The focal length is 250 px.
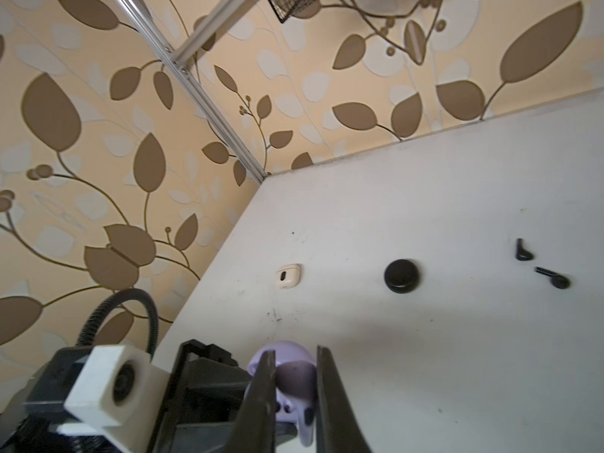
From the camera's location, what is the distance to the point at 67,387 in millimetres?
131

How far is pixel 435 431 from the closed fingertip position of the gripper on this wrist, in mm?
262

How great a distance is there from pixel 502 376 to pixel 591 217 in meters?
0.208

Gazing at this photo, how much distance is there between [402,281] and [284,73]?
21.15 inches

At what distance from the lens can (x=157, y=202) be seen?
2.274 ft

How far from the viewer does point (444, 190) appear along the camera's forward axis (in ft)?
1.462

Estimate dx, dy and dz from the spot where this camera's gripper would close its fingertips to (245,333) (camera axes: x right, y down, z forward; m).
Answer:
(-0.106, 0.143, 0.393)

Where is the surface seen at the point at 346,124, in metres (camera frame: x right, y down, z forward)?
(0.116, -0.251, 0.661)

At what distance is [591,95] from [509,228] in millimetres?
274

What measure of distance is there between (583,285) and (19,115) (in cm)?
93.7

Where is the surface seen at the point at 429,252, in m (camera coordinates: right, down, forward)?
(0.190, 0.036, 0.389)

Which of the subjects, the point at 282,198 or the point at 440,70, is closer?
the point at 440,70

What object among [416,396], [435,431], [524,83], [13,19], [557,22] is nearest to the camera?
[435,431]

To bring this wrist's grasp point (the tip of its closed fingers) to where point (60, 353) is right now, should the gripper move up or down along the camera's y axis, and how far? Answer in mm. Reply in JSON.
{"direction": "down", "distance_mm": 20}

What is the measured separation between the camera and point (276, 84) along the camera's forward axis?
2.154 ft

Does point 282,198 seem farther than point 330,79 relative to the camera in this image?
Yes

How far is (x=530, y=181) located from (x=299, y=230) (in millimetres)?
410

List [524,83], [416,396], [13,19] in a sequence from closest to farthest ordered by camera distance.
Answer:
[416,396] → [524,83] → [13,19]

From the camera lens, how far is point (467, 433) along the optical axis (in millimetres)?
252

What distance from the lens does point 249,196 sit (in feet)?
3.093

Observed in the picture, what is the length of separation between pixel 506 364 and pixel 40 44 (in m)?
0.953

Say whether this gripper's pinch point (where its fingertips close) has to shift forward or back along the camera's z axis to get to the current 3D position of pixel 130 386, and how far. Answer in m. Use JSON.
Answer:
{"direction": "forward", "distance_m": 0.055}

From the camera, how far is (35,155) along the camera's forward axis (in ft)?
1.685

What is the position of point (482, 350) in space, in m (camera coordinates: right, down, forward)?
(0.195, 0.125, 0.285)

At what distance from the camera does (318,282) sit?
0.469m

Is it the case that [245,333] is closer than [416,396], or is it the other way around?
[416,396]

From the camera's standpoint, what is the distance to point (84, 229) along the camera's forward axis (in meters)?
0.571
